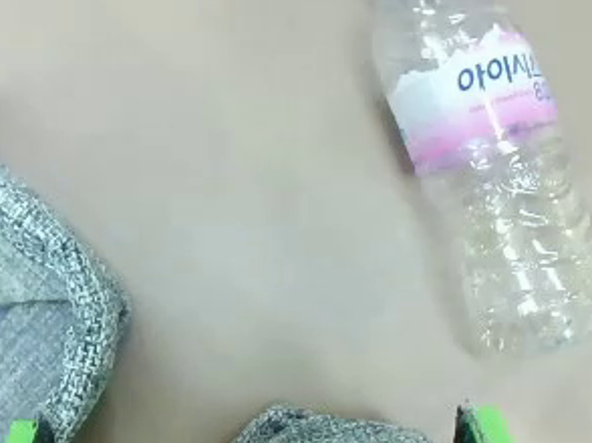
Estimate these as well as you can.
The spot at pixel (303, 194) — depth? Roughly 27.0 cm.
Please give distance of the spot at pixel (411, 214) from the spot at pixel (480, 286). Roughly 3.8 cm.
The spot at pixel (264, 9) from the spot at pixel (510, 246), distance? Roughly 13.0 cm.
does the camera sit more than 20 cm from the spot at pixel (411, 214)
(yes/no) Yes.
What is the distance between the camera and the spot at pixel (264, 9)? Roughly 27.7 cm.
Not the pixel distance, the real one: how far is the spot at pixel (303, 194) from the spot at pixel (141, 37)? Roughly 8.5 cm.
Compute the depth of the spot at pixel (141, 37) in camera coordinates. Roughly 26.5 cm.
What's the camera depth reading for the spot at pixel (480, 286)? Roughly 27.4 cm.
